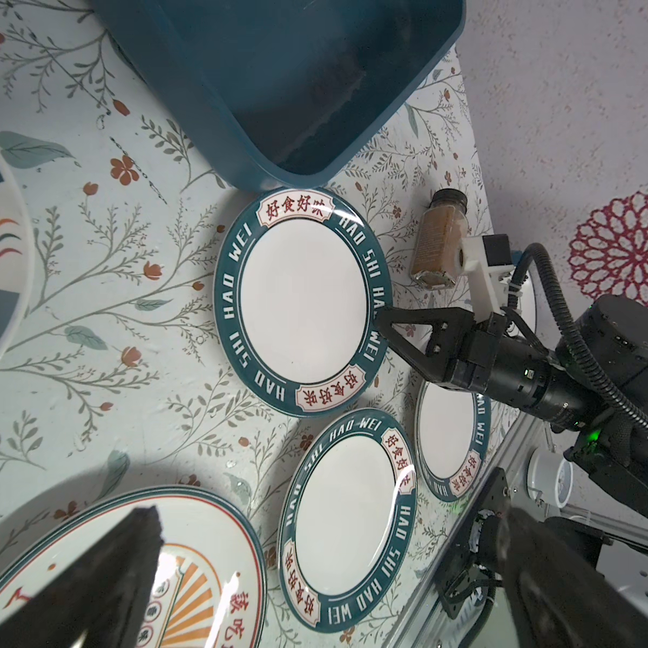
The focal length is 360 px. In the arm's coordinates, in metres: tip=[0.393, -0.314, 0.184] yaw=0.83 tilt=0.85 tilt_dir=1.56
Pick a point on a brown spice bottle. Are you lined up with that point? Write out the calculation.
Brown spice bottle: pixel (438, 238)
Spot straight below the gripper: (138, 419)
Gap right in the picture ≈ 0.296 m
Gap up in the picture ≈ 0.156 m
Picture right, in the arm's axes = (cos(yaw), sin(yaw)) = (cos(0.83), sin(0.83)) = (0.675, 0.738)
Picture up, in the arm's axes = (-sin(yaw), cos(yaw)) = (-0.738, 0.675)
Move = gap right × picture right + gap up × picture up = 0.296 × (0.675, 0.738) + 0.156 × (-0.738, 0.675) = (0.085, 0.324) m
New position = tip + move = (0.393, -0.314) + (0.085, 0.324) = (0.478, 0.010) m
Length of the move = √(0.085² + 0.324²) = 0.335 m
Lined up (within 0.02 m)? 0.335 ≥ 0.02, so no
